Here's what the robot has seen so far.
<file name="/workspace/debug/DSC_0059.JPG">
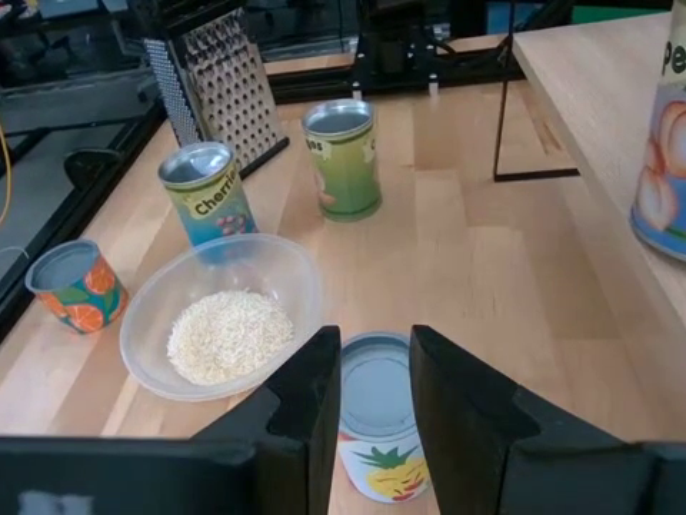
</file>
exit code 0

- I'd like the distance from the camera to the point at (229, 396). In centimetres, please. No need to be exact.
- 34 cm.
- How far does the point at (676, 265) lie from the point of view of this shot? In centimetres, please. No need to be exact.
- 19 cm.
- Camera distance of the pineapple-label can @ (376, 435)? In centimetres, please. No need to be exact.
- 22 cm.
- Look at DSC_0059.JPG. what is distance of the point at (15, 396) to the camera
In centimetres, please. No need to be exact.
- 37 cm.
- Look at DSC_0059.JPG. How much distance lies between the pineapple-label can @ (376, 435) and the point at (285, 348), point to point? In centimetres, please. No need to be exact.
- 15 cm.
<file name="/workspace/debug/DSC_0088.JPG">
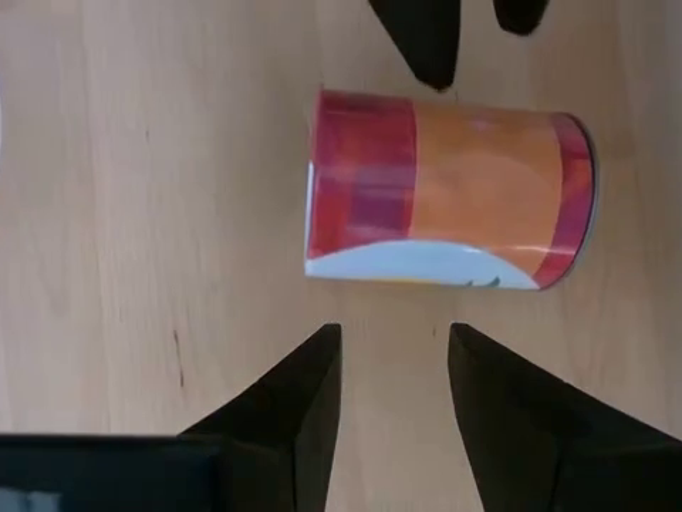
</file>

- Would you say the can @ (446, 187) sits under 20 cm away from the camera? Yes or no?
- Yes.
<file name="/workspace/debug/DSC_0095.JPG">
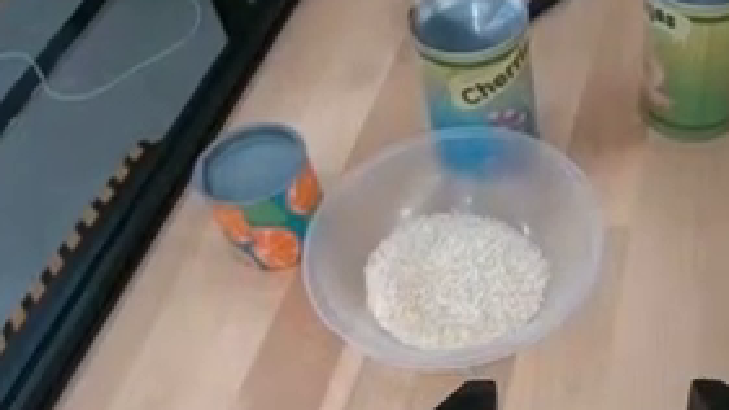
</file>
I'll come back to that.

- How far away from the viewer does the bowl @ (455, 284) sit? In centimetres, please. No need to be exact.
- 46 cm.
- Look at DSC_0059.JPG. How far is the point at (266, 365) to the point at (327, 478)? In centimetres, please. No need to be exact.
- 27 cm.
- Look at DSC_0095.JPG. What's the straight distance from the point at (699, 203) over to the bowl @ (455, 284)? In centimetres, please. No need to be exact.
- 15 cm.
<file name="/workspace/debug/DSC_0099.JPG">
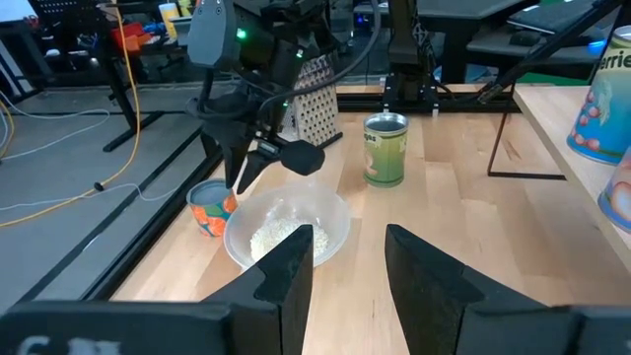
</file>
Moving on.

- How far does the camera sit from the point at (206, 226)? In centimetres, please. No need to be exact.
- 45 cm.
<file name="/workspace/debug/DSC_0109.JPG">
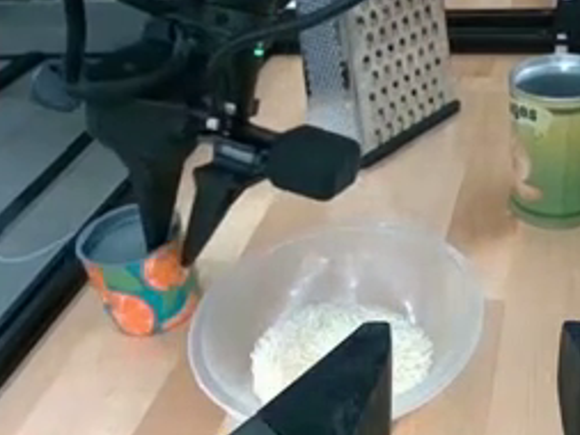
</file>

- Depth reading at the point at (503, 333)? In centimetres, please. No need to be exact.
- 42 cm.
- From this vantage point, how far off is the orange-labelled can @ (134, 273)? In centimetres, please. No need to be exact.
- 46 cm.
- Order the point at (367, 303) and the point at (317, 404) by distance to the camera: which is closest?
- The point at (317, 404).
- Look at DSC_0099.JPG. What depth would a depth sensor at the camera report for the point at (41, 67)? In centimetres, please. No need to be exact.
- 371 cm.
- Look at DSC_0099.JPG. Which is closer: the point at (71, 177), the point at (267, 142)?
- The point at (267, 142).
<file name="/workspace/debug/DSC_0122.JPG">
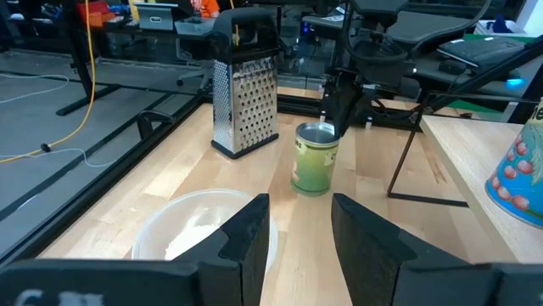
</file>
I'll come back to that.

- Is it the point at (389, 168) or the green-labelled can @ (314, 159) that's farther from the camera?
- The point at (389, 168).
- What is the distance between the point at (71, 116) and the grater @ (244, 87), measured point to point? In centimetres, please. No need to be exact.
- 265 cm.
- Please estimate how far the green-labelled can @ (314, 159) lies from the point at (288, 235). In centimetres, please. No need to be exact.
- 11 cm.
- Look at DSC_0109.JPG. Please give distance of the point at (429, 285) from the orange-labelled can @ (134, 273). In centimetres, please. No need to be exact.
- 17 cm.
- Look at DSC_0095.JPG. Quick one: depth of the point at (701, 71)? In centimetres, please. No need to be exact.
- 47 cm.
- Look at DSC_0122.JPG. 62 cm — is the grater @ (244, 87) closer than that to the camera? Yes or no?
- Yes.
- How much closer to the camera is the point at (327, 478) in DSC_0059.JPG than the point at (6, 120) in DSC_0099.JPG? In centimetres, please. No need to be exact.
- 335 cm.
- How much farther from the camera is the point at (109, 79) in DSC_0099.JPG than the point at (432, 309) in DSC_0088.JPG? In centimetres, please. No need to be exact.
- 239 cm.
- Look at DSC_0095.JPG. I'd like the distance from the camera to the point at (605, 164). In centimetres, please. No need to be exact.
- 51 cm.
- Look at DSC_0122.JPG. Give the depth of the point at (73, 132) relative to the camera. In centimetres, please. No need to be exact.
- 222 cm.
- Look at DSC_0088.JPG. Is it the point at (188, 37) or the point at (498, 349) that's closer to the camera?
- The point at (498, 349).
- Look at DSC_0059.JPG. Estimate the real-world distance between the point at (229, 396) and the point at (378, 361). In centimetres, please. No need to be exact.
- 14 cm.
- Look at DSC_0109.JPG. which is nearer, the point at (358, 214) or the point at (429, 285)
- The point at (429, 285).
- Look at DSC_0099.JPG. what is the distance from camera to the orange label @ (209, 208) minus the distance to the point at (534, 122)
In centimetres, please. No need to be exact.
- 8 cm.
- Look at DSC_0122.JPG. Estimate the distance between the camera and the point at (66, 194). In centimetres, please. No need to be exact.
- 163 cm.
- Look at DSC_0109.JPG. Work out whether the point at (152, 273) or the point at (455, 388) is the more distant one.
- The point at (152, 273).
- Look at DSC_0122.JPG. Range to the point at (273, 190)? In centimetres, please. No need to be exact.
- 45 cm.
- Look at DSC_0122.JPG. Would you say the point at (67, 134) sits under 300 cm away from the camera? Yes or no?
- Yes.
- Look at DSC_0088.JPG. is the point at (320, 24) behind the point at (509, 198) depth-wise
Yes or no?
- Yes.
